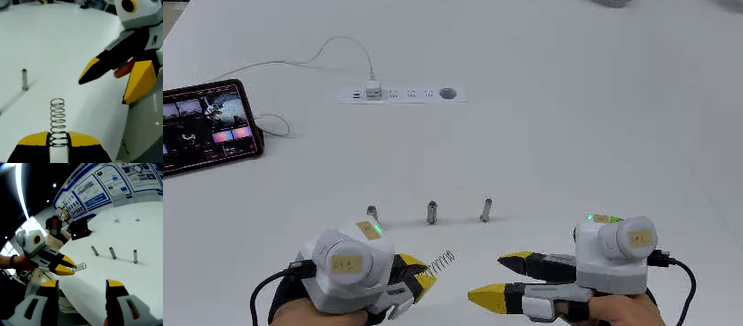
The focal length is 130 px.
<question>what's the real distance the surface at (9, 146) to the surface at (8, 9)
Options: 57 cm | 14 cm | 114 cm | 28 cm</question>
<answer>114 cm</answer>
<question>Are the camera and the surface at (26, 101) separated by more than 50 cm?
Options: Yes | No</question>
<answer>No</answer>
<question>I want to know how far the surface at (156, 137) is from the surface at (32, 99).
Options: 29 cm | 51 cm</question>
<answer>29 cm</answer>
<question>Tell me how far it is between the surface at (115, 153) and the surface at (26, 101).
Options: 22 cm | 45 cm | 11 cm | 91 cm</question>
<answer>22 cm</answer>
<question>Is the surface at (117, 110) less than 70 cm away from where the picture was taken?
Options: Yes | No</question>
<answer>Yes</answer>
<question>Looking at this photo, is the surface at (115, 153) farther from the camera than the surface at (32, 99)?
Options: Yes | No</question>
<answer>No</answer>
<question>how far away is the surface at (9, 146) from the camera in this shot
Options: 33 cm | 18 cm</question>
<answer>18 cm</answer>
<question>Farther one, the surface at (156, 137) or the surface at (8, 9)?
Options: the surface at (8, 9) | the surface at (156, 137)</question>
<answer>the surface at (8, 9)</answer>
